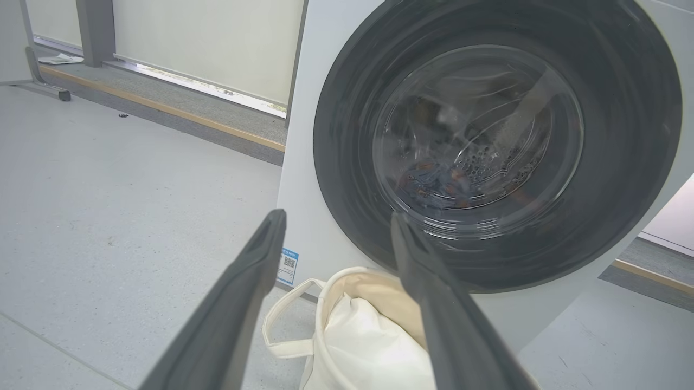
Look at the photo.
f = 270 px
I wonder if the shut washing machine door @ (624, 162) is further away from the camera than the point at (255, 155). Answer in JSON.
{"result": false}

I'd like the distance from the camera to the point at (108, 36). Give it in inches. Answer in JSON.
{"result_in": 64.8}

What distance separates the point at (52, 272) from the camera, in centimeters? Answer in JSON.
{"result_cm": 59.5}

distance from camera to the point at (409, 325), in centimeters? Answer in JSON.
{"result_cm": 55.0}

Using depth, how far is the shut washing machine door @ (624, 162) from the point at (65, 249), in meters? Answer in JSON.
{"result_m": 1.161}

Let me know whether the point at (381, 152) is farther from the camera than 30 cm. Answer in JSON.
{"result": true}

